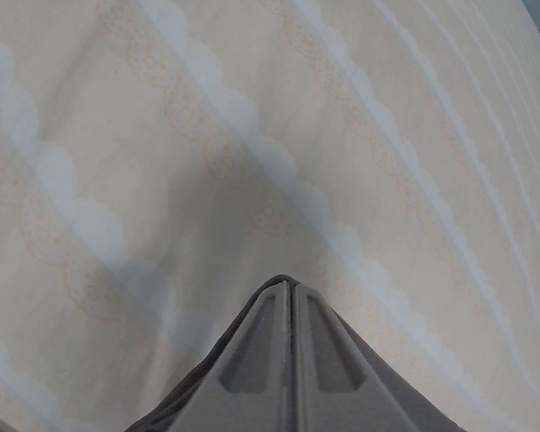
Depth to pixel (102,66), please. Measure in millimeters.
90 mm

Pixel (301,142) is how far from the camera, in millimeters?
127 mm

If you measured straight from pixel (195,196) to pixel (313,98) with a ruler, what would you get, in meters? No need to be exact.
0.08 m

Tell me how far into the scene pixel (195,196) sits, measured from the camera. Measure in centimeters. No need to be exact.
11 cm

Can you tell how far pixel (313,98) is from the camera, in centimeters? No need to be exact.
13 cm

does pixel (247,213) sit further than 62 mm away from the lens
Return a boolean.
true

